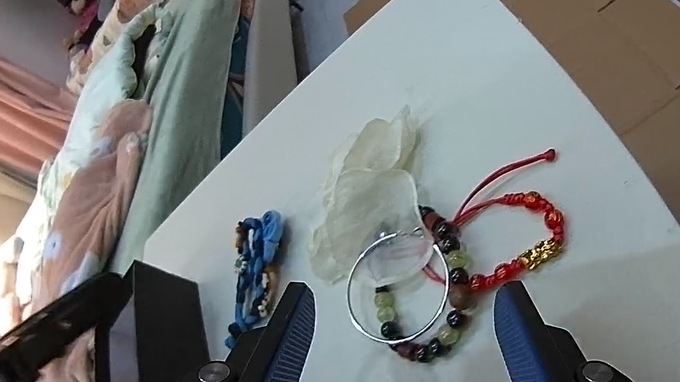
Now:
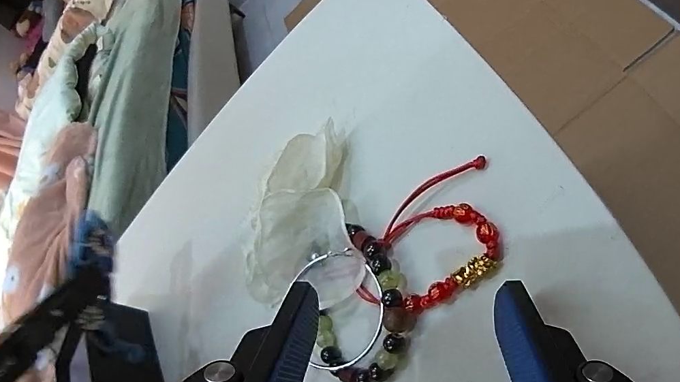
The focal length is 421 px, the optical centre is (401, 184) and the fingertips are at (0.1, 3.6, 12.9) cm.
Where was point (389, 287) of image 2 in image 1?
[457, 265]
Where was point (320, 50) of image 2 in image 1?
[396, 42]
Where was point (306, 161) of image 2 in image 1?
[382, 144]
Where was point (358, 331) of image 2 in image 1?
[421, 307]
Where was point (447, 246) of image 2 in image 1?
[515, 231]
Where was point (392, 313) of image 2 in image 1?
[459, 290]
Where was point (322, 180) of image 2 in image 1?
[397, 162]
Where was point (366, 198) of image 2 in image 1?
[437, 183]
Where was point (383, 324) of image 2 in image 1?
[447, 301]
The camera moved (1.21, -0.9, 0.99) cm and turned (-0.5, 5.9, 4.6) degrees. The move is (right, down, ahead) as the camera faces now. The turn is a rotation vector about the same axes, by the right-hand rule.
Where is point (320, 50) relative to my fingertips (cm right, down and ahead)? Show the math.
Match in image 1: (396, 42)
Lens distortion: too large to triangulate
Depth by eye ≈ 25.2 cm
Right of the camera ≈ -5.1 cm
Down from the camera ≈ -8.5 cm
From the fingertips = (right, down, depth) − fingertips = (-5.1, -8.5, 25.2) − (0.1, 3.6, 12.9) = (-5.2, -12.1, 12.3) cm
If I closed now, would that point be between the fingertips? no
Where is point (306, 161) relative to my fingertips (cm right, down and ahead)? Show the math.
Match in image 1: (382, 144)
Lens distortion: small
With the camera's turn undone = (382, 144) rotated by (0.5, -5.9, -4.6) degrees = (335, 143)
Disparity in x = 335 − 306 = 29 px
Pixels from centre = 335 − 401 = -66 px
Depth = (focal length × move right − pixels from centre × move ahead) ÷ disparity = (421 × 1.21 − (-66) × 0.99) ÷ 29 = (509.41 − (-65.34)) ÷ 29 = 574.75 ÷ 29 = 19.8 cm
Right of the camera = (x − centre x) × depth ÷ focal length = (306 − 401) × 19.8 ÷ 421 = -4.5 cm
Down from the camera = (y − centre y) × depth ÷ focal length = (161 − 184) × 19.8 ÷ 421 = -1.1 cm
From the fingertips = (right, down, depth) − fingertips = (-4.5, -1.1, 19.8) − (0.1, 3.6, 12.9) = (-4.6, -4.7, 6.9) cm
If I closed now, would that point be between the fingertips? no
